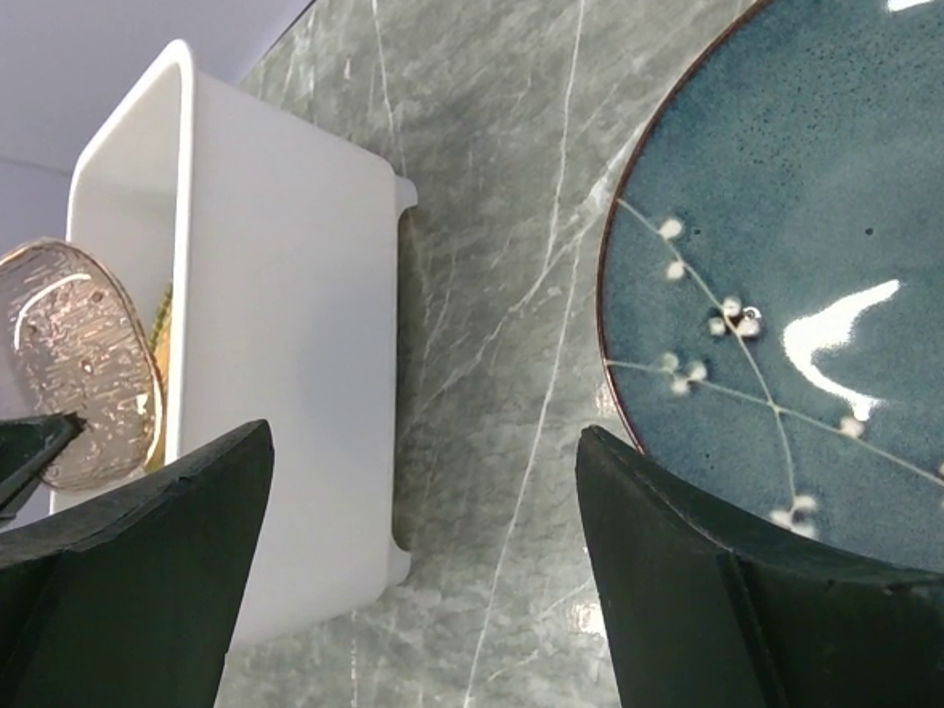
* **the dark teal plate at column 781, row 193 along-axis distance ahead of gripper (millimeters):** 112
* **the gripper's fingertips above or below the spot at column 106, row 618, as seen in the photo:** above
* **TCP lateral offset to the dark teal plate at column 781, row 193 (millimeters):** right 128
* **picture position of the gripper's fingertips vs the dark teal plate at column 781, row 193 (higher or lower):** lower
